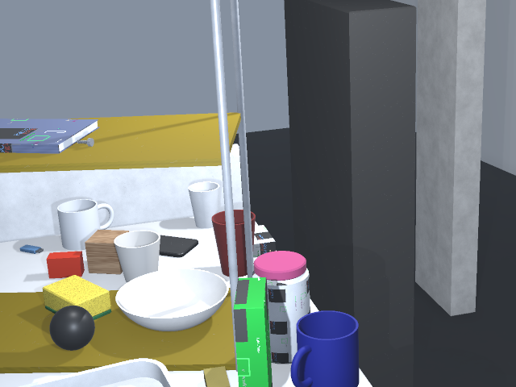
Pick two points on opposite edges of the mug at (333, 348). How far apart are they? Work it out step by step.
Physical size ≈ 8.5 cm
Edges: (297, 348), (358, 348)
Apparent size = 358 - 297 = 61 px
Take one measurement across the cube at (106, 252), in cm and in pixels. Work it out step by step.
Physical size ≈ 8.3 cm
Edges: (106, 230), (106, 273)
Apparent size = 273 - 230 = 43 px
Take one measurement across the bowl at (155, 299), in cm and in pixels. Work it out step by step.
Physical size ≈ 16.9 cm
Edges: (116, 299), (223, 299)
Apparent size = 223 - 116 = 107 px
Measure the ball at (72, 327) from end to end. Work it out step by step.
Physical size ≈ 6.5 cm
Edges: (56, 344), (88, 312)
Apparent size = √((88 - 56)² + (344 - 312)²) = 45 px
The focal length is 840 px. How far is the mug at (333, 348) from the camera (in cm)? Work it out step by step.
Distance from the camera = focal length × physical size / apparent size = 840 × 8.5 / 61 = 117.0 cm
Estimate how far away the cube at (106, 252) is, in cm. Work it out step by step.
Distance from the camera = focal length × physical size / apparent size = 840 × 8.3 / 43 = 162.1 cm
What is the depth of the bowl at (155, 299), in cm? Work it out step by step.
Distance from the camera = focal length × physical size / apparent size = 840 × 16.9 / 107 = 132.7 cm
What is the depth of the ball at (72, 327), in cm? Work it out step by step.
Distance from the camera = focal length × physical size / apparent size = 840 × 6.5 / 45 = 121.3 cm
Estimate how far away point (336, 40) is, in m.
2.316
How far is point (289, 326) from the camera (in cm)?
119.4
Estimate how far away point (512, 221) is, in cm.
421.5
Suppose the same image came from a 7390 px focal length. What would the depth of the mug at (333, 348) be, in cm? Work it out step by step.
Distance from the camera = focal length × physical size / apparent size = 7390 × 8.5 / 61 = 1029.8 cm
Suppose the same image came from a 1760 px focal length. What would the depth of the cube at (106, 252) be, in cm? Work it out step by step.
Distance from the camera = focal length × physical size / apparent size = 1760 × 8.3 / 43 = 339.7 cm
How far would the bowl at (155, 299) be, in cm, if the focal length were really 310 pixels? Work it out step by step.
Distance from the camera = focal length × physical size / apparent size = 310 × 16.9 / 107 = 49.0 cm
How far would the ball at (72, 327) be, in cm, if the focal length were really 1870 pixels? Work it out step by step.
Distance from the camera = focal length × physical size / apparent size = 1870 × 6.5 / 45 = 270.1 cm
